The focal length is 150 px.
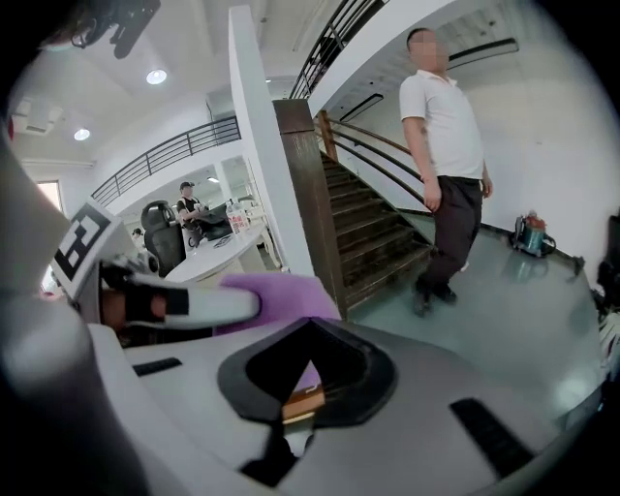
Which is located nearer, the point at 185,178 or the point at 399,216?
the point at 399,216

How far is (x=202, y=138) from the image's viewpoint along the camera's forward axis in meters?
2.777

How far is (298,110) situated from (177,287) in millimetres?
634

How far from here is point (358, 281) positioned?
1.079m

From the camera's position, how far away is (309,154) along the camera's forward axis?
1.614 feet

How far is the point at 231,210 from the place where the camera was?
70.0 centimetres

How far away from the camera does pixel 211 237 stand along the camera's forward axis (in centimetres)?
96.4

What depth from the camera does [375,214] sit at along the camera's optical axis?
61.62 inches

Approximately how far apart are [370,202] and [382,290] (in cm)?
96.4

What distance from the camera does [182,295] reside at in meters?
0.077

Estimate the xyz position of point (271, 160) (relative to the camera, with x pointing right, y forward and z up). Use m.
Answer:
(-0.136, 0.460, 0.294)

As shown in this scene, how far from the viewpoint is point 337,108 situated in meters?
2.024

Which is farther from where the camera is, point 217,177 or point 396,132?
point 217,177

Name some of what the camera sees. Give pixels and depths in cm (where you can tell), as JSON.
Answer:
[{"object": "cloth", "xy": [280, 294], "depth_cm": 12.6}, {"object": "staircase", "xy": [368, 233], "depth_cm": 137.9}, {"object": "person", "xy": [446, 145]}]

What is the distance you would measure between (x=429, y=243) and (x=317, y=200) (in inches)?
52.71

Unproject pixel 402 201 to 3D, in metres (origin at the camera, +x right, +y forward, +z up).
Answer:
(1.659, 2.340, 0.770)

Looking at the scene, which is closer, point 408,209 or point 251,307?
point 251,307

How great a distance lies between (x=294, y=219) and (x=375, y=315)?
838 mm
